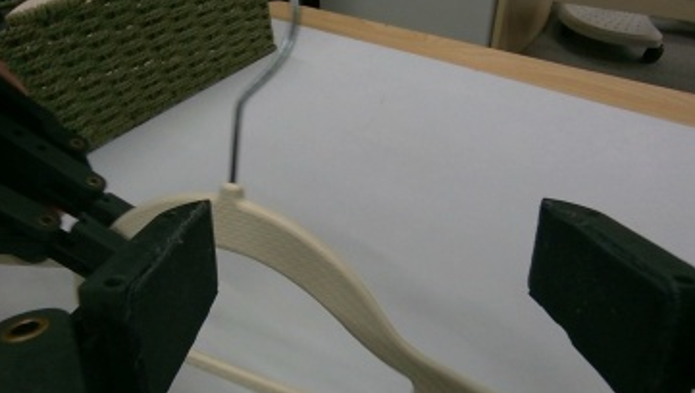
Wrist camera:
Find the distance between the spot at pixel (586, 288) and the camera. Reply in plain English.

3.2 in from the camera.

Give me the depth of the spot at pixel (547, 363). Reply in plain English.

Depth: 8.3 in.

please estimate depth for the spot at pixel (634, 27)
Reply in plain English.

Estimated at 61.1 in.

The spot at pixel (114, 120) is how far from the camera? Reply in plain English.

Roughly 14.5 in from the viewpoint.

